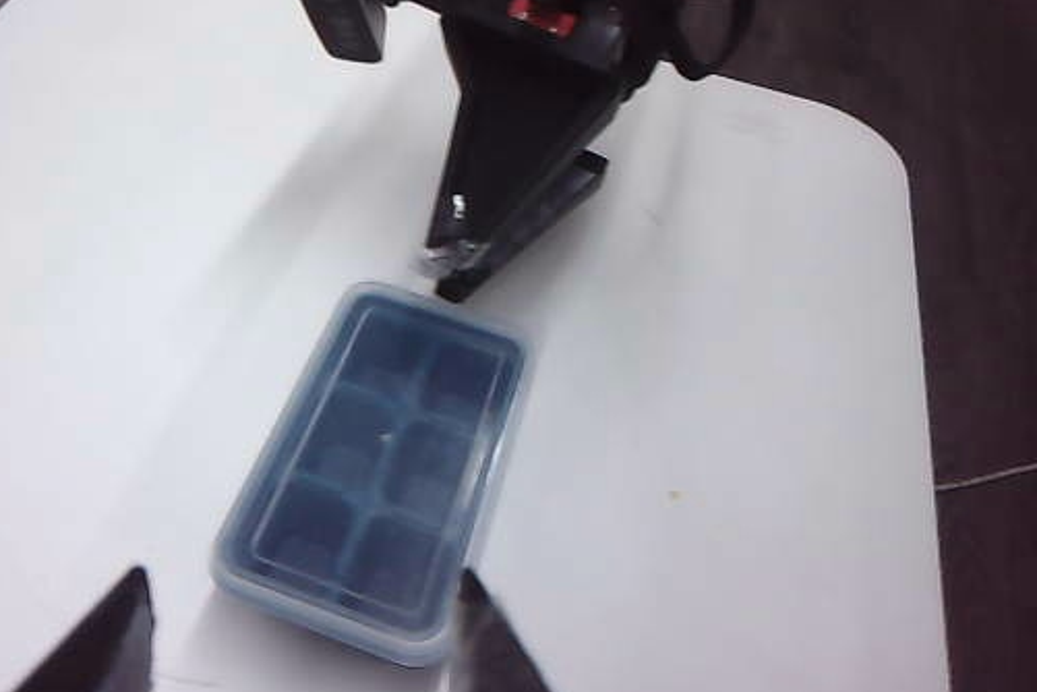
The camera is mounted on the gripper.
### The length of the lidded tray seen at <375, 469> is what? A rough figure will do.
approximately 107 mm

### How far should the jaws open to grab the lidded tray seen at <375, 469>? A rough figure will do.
approximately 66 mm

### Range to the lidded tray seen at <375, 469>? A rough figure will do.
approximately 283 mm

